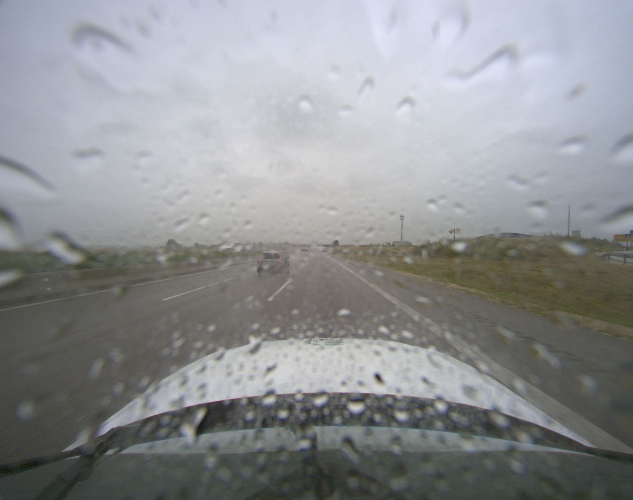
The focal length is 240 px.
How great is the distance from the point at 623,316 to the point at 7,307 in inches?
671

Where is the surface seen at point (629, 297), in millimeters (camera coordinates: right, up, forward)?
(9679, -1522, 7417)

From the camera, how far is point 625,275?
454 inches

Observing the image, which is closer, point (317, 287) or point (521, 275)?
point (317, 287)

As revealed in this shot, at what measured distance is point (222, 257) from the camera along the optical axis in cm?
2428

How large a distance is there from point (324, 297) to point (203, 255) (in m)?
17.3

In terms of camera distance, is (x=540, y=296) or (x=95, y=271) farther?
(x=95, y=271)

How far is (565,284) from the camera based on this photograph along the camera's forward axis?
958cm

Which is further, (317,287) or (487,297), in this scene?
(317,287)

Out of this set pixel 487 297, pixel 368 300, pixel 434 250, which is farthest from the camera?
pixel 434 250

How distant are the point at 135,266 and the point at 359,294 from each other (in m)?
12.5

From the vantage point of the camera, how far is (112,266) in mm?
11597

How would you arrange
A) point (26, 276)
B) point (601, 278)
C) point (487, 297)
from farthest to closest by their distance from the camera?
point (601, 278), point (26, 276), point (487, 297)

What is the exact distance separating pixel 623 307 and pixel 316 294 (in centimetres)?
925

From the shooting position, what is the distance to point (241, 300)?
718cm

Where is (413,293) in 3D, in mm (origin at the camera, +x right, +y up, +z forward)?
(3148, -1502, 8038)

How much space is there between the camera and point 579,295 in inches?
327

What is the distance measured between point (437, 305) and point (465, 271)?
11.7 metres

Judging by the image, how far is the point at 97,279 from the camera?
10.6 m

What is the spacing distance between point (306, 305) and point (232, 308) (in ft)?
6.22

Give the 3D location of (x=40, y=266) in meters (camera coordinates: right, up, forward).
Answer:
(-10.54, -0.66, 8.90)

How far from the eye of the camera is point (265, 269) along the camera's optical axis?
13540 mm

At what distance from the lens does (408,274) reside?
1501 centimetres
